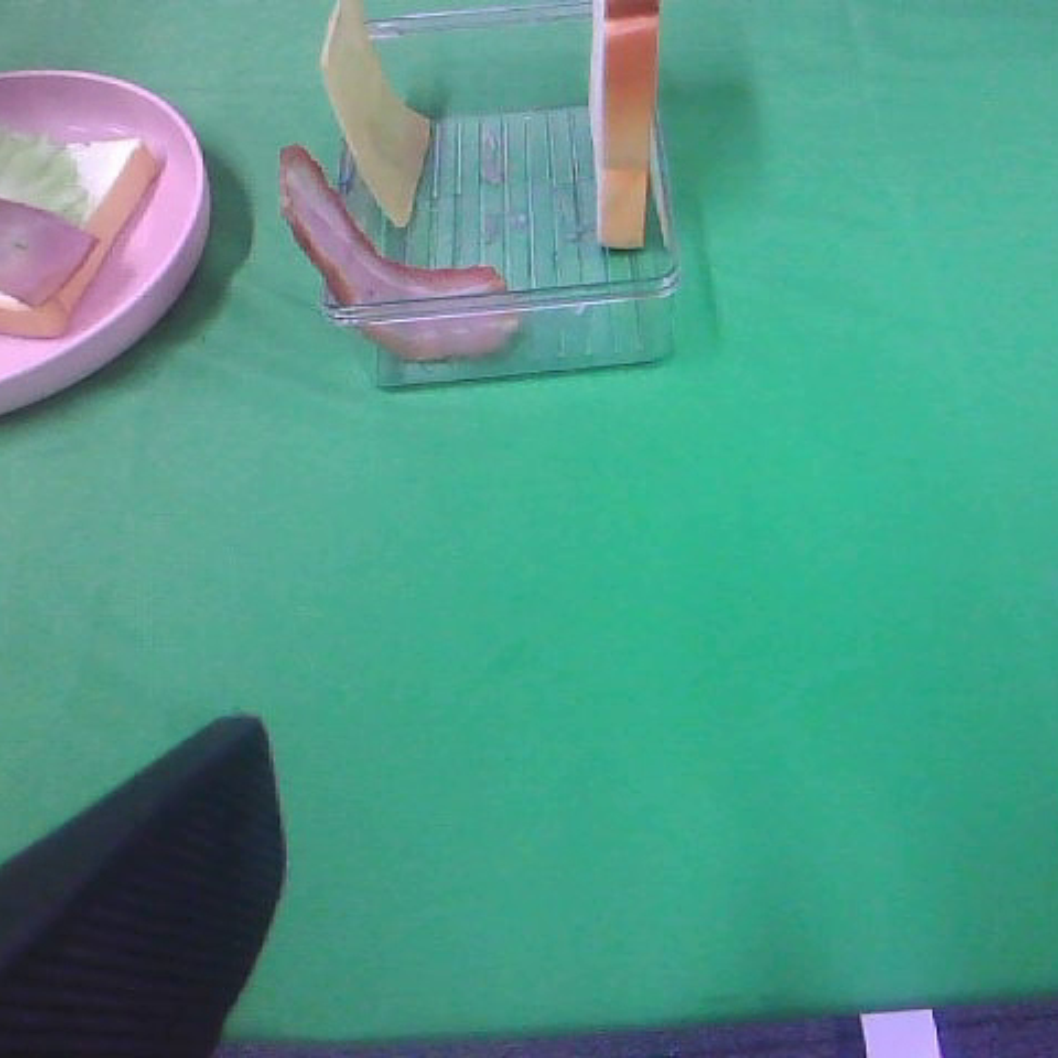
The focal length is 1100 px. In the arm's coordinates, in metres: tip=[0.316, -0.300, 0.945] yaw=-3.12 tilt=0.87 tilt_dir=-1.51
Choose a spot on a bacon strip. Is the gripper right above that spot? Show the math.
Bacon strip: at (18, 252)
Spot straight below the gripper: (678, 971)
Offset right in the image ≈ -0.261 m
Offset up in the image ≈ 0.269 m
Image right, in the arm's axes = (cos(yaw), sin(yaw)) = (cos(-3.12), sin(-3.12)) = (-1.000, -0.022)
Image up, in the arm's axes = (-sin(yaw), cos(yaw)) = (0.022, -1.000)
Move = offset right · image right + offset up · image up = -0.261 · (-1.000, -0.022) + 0.269 · (0.022, -1.000) = (0.267, -0.263) m
Target = tip + move = (0.316, -0.300) + (0.267, -0.263) = (0.583, -0.563) m
Length of the move = √(0.267² + (-0.263)²) = 0.375 m
Lined up (within 0.02 m)? 0.375 ≥ 0.02, so no
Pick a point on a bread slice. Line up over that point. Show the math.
Bread slice: at (627, 38)
Spot straight below the gripper: (678, 971)
Offset right in the image ≈ -0.014 m
Offset up in the image ≈ 0.306 m
Image right, in the arm's axes = (cos(yaw), sin(yaw)) = (cos(-3.12), sin(-3.12)) = (-1.000, -0.022)
Image up, in the arm's axes = (-sin(yaw), cos(yaw)) = (0.022, -1.000)
Move = offset right · image right + offset up · image up = -0.014 · (-1.000, -0.022) + 0.306 · (0.022, -1.000) = (0.021, -0.306) m
Target = tip + move = (0.316, -0.300) + (0.021, -0.306) = (0.337, -0.606) m
Length of the move = √(0.021² + (-0.306)²) = 0.307 m
Lined up before moving (within 0.02 m)? 0.307 ≥ 0.02, so no
